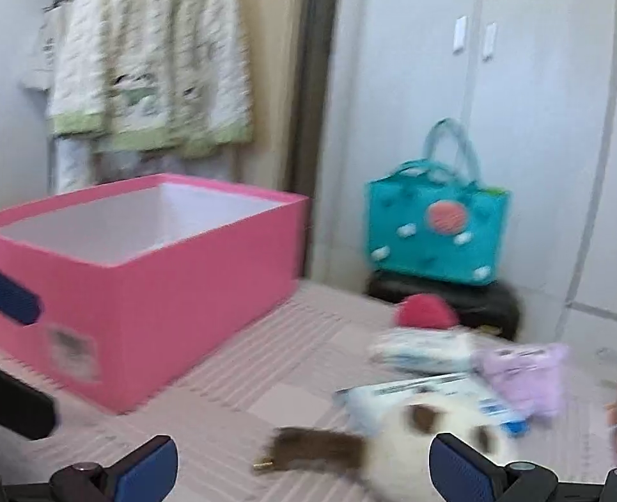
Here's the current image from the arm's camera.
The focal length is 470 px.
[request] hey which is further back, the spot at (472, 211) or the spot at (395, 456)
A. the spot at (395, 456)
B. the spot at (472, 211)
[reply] B.
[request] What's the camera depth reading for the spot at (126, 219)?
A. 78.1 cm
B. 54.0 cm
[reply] B.
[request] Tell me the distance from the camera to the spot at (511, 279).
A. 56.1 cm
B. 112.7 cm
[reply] B.
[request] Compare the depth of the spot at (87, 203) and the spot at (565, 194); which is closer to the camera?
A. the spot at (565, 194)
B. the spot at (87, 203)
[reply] B.
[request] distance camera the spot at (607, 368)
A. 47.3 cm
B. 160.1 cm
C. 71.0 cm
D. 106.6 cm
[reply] D.
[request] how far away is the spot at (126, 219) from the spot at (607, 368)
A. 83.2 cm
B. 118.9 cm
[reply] B.
